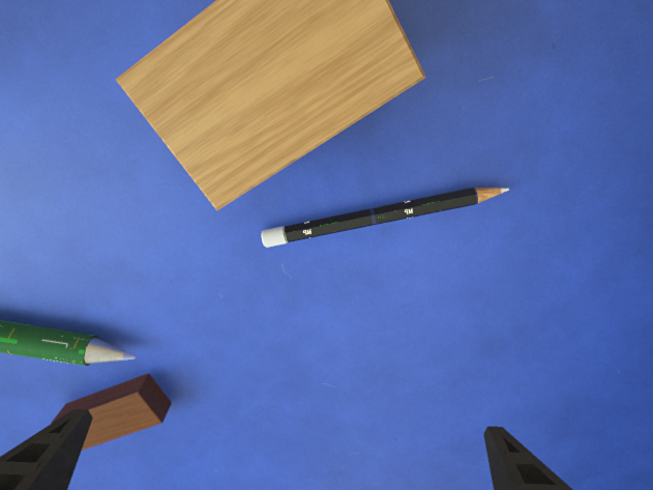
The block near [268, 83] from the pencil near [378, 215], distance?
0.101 m
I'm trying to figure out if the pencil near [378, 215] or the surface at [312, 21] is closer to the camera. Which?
the surface at [312, 21]
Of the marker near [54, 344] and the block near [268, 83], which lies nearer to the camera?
the block
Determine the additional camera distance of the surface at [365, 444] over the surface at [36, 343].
0.056 m
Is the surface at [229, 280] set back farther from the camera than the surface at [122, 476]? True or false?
false
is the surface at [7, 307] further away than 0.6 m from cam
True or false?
false
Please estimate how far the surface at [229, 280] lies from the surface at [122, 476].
0.199 m
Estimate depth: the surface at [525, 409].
0.288 m
